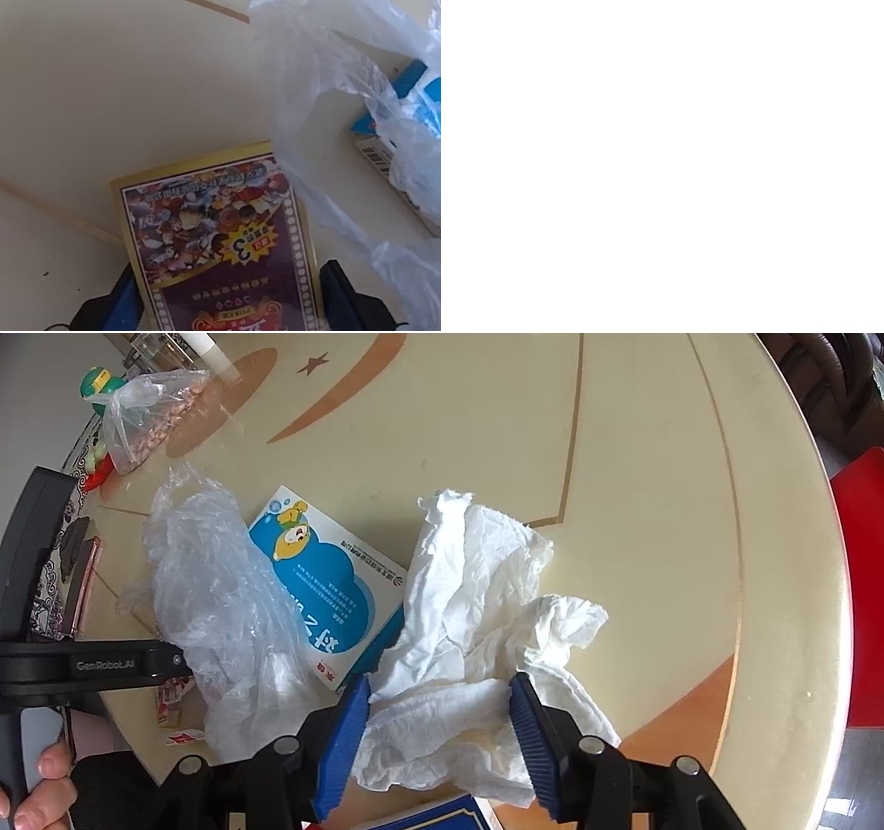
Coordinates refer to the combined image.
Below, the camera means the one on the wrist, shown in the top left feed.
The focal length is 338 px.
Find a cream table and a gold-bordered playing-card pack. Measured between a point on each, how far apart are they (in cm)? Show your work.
Cream table: pixel (17, 79), depth ≈ 11.6 cm
Gold-bordered playing-card pack: pixel (219, 271), depth ≈ 10.3 cm
Offset across the image ≈ 11.3 cm
Depth offset = 11.6 - 10.3 = 1.3 cm
Total distance = √(offset across the image² + depth offset²) = √(11.3² + 1.3²) = 11.4 cm
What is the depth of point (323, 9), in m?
0.07
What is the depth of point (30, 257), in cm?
12.0
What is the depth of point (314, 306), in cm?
10.5
